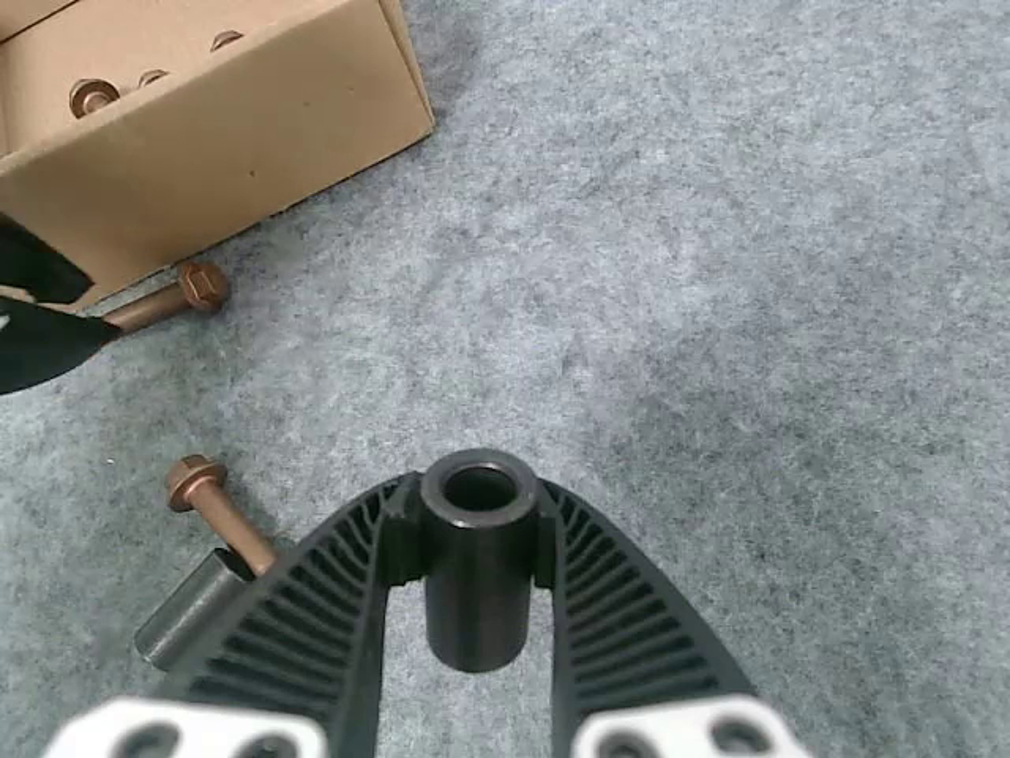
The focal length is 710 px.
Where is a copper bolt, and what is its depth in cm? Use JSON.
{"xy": [194, 480], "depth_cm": 23.0}
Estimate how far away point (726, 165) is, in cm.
25.2
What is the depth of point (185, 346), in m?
0.266
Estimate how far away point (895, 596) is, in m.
0.193
